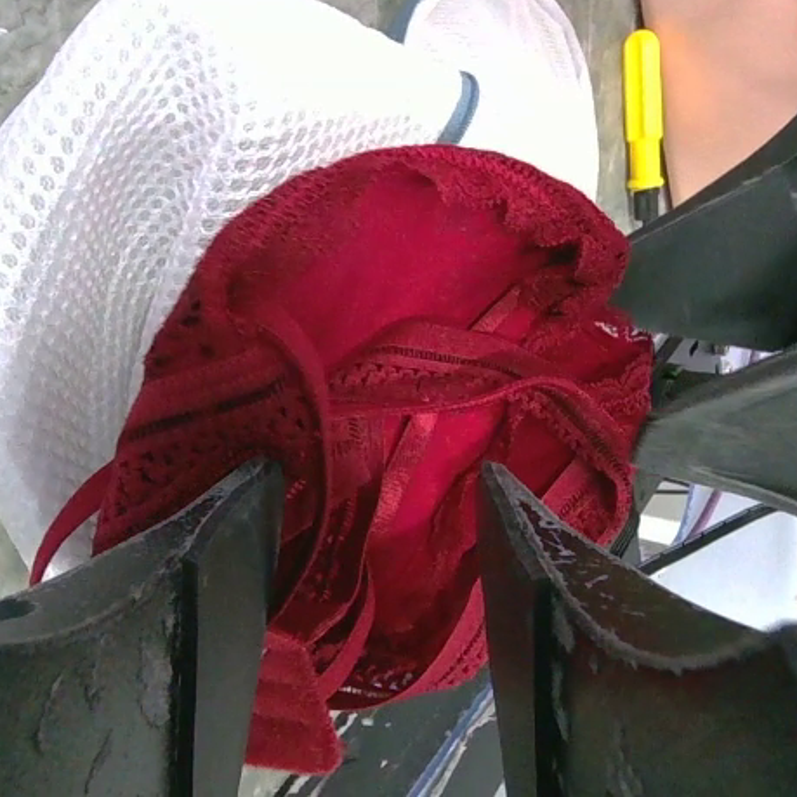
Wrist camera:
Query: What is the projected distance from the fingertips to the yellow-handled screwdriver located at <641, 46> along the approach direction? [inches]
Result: 12 inches
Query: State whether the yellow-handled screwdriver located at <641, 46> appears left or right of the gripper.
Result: right
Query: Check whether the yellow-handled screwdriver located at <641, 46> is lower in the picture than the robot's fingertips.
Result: no
